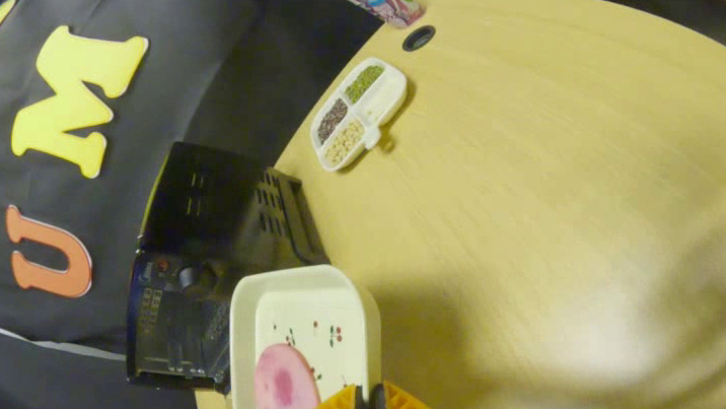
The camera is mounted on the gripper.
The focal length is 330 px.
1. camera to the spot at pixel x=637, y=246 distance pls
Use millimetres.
126 mm.
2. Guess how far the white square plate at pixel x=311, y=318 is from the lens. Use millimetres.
182 mm.
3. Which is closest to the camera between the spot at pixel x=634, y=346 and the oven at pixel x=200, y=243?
The spot at pixel x=634, y=346.
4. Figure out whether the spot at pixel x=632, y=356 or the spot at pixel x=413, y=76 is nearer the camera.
The spot at pixel x=632, y=356.
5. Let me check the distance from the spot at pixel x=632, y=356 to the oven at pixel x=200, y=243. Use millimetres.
321 mm.
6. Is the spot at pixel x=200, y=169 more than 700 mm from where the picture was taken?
Nope.
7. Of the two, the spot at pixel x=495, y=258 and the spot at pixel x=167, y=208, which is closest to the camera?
The spot at pixel x=495, y=258.
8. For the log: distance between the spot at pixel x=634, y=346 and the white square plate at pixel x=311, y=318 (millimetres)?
188 mm.
